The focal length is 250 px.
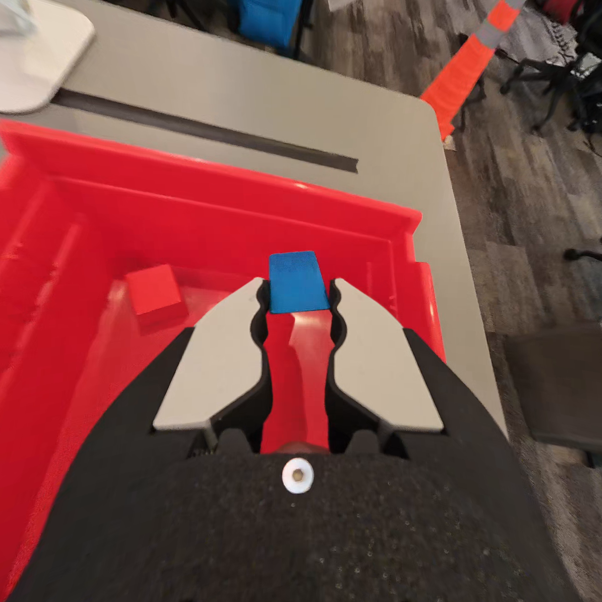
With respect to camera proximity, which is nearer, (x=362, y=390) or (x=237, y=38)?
(x=362, y=390)

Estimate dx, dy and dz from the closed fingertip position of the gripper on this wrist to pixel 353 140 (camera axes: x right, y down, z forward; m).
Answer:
(0.068, -0.193, 0.176)

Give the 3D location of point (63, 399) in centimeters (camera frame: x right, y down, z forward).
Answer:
(-14.8, 6.1, 15.8)

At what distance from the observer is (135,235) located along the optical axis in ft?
0.573

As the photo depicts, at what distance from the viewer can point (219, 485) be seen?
0.156ft

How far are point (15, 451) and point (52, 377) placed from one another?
3.7 cm

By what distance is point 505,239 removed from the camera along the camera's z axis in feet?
4.431

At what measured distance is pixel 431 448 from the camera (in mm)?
58

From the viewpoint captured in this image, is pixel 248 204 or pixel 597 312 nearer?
pixel 248 204

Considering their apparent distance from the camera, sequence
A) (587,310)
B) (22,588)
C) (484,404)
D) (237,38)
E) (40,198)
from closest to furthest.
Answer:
(22,588) → (40,198) → (484,404) → (587,310) → (237,38)

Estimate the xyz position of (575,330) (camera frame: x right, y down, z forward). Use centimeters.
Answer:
(95.6, 10.2, 88.0)

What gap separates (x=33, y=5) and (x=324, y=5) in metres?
2.303

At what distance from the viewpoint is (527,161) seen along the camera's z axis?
1650 millimetres

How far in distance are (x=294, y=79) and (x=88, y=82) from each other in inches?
9.12

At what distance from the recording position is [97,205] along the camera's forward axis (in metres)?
0.150

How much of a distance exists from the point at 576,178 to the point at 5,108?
8.814 feet

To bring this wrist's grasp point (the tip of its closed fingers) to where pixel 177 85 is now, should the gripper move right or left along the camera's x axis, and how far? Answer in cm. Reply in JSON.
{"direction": "left", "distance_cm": 13.7}

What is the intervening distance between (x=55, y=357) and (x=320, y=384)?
6.87 inches

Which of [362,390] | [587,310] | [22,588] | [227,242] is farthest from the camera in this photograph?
[587,310]

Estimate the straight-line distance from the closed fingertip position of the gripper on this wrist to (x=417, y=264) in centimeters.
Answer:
6.8

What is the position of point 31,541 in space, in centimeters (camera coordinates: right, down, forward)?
(-14.9, 13.3, 14.0)

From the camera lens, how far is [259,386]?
7.1 centimetres

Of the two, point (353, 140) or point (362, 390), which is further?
point (353, 140)

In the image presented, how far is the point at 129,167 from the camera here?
0.129m

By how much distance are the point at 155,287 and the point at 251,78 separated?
30.5 centimetres

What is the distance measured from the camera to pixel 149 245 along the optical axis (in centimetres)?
18.3

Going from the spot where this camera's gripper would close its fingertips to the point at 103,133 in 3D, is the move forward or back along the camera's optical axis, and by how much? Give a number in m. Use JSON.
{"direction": "forward", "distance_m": 0.097}
